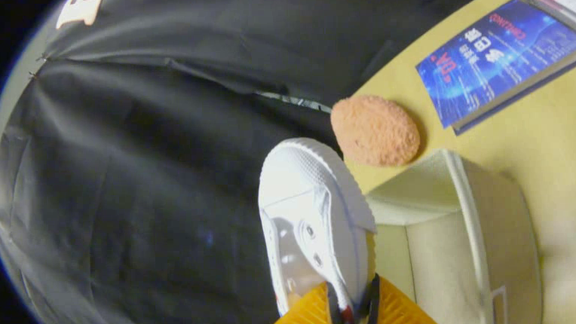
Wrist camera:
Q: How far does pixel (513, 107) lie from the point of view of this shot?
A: 8.5 inches
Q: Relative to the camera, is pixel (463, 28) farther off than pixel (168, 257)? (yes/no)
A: No
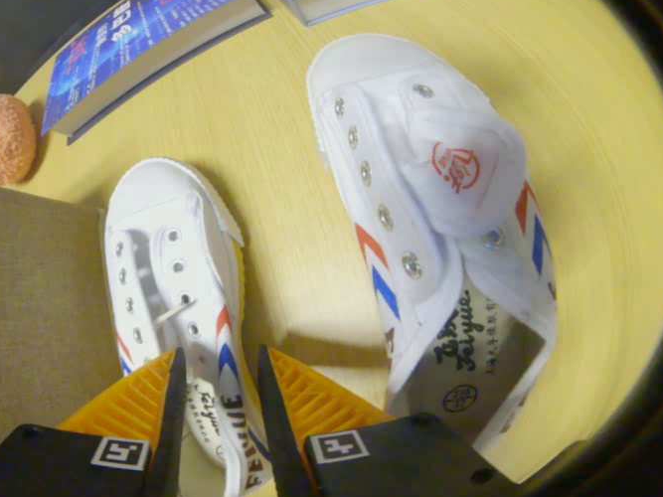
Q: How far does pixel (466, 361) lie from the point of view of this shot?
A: 5.4 inches
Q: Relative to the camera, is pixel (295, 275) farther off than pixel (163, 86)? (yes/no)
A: No
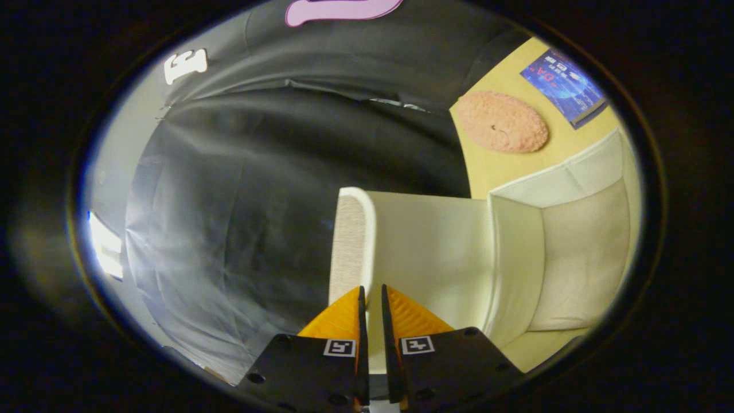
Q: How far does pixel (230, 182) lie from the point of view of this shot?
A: 15.2 inches
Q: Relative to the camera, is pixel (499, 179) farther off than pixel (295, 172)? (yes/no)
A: No
